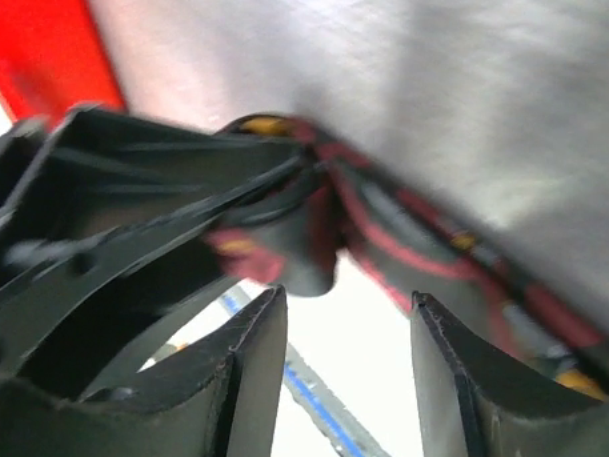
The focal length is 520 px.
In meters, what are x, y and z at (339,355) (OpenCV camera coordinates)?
(0.020, 0.072, 0.297)

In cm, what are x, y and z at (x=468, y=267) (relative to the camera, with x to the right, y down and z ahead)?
(4.5, 1.1, 14.1)

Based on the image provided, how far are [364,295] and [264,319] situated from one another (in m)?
0.112

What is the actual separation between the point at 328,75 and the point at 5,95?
0.878 ft

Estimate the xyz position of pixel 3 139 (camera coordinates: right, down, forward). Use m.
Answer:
(-0.099, -0.029, 0.182)

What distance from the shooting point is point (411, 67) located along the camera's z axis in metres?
0.130

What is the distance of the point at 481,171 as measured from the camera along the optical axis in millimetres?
127

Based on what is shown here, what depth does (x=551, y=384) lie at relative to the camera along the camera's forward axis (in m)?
0.077

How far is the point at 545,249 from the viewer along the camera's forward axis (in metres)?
0.122

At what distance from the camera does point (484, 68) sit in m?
0.111

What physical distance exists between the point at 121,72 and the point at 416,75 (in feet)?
0.990

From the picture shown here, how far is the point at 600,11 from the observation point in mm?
84

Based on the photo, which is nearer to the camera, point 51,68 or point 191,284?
point 191,284

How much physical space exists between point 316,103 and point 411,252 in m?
0.061

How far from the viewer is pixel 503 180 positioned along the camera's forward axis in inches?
4.83

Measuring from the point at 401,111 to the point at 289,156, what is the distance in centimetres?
5.2

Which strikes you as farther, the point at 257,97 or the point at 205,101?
the point at 205,101

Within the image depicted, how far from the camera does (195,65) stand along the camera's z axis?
254 mm

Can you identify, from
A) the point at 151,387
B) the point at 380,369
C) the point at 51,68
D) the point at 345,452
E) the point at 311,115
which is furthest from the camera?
the point at 345,452

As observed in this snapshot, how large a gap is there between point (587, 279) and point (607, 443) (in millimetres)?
87

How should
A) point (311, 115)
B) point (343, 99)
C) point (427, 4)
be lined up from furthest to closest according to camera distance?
point (311, 115) → point (343, 99) → point (427, 4)

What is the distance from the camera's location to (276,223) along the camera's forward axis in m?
0.169

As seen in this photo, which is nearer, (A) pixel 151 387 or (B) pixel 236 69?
(A) pixel 151 387
